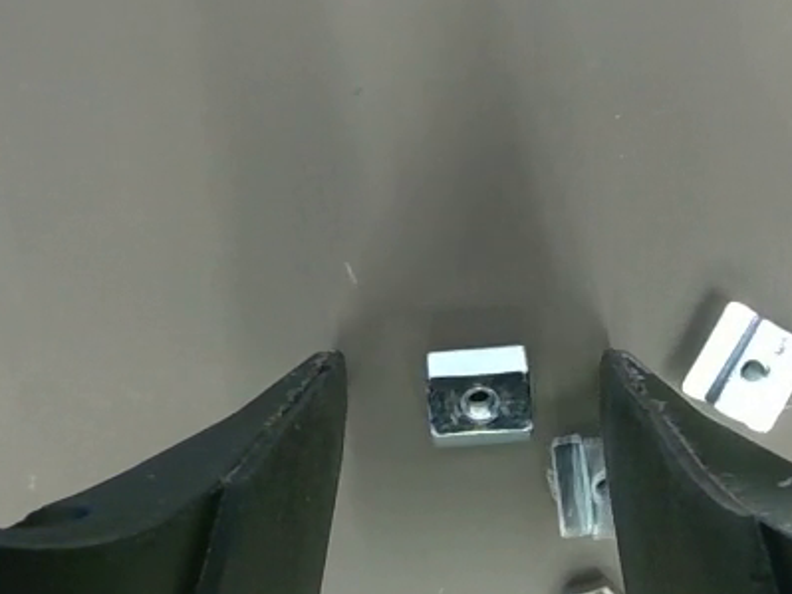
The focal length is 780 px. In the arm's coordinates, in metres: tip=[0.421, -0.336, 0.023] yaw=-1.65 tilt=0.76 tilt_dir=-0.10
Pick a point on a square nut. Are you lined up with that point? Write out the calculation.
Square nut: at (475, 396)
Spot straight below the gripper: (469, 371)
Gap right in the image ≈ 0.001 m
Gap up in the image ≈ -0.005 m
Image right, in the arm's axes = (cos(yaw), sin(yaw)) = (cos(-1.65), sin(-1.65)) = (-0.079, -0.997)
Image up, in the arm's axes = (-sin(yaw), cos(yaw)) = (0.997, -0.079)
Move = gap right × image right + gap up × image up = 0.001 × (-0.079, -0.997) + (-0.005) × (0.997, -0.079) = (-0.005, -0.001) m
Target = tip + move = (0.421, -0.336) + (-0.005, -0.001) = (0.416, -0.337) m
Length of the move = √((-0.005)² + (-0.001)²) = 0.005 m
Lined up (within 0.02 m)? 0.005 < 0.02, so yes
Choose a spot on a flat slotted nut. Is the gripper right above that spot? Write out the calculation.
Flat slotted nut: at (747, 362)
Spot straight below the gripper: (469, 371)
Gap right in the image ≈ 0.053 m
Gap up in the image ≈ 0.001 m
Image right, in the arm's axes = (cos(yaw), sin(yaw)) = (cos(-1.65), sin(-1.65)) = (-0.079, -0.997)
Image up, in the arm's axes = (-sin(yaw), cos(yaw)) = (0.997, -0.079)
Move = gap right × image right + gap up × image up = 0.053 × (-0.079, -0.997) + 0.001 × (0.997, -0.079) = (-0.003, -0.053) m
Target = tip + move = (0.421, -0.336) + (-0.003, -0.053) = (0.418, -0.389) m
Length of the move = √((-0.003)² + (-0.053)²) = 0.053 m
Lined up (within 0.02 m)? 0.053 ≥ 0.02, so no
